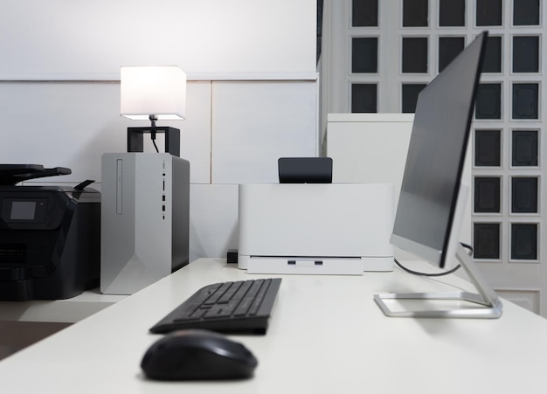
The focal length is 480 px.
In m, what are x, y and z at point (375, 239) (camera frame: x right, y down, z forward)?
(0.27, 0.12, 1.30)

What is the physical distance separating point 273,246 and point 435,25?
1.96 metres

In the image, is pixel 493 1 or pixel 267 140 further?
pixel 493 1

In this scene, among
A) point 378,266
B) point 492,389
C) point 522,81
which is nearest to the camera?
point 492,389

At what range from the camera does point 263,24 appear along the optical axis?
1.73m

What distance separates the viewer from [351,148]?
1686 mm

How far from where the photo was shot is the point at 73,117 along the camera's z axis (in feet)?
5.75

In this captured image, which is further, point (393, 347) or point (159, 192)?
point (159, 192)

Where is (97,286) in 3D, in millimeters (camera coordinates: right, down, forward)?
(-521, 266, 1428)

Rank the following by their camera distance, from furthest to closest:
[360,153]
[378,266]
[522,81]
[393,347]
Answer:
[522,81]
[360,153]
[378,266]
[393,347]

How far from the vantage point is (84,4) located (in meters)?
1.77

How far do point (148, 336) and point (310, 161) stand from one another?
0.75m

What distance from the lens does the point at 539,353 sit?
624mm

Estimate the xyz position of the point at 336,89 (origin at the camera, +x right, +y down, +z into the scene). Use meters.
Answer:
(0.35, -0.60, 2.69)

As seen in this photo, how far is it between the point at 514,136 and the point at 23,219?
2.47 meters

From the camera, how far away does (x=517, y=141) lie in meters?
2.67

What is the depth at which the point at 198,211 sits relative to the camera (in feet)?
5.67

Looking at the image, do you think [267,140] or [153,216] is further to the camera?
[267,140]

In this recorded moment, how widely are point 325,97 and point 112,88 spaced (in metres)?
1.31

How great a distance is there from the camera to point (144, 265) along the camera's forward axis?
1330 millimetres

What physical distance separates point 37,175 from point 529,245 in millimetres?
2486

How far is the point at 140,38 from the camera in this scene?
1754 mm

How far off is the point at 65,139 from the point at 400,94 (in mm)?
1778
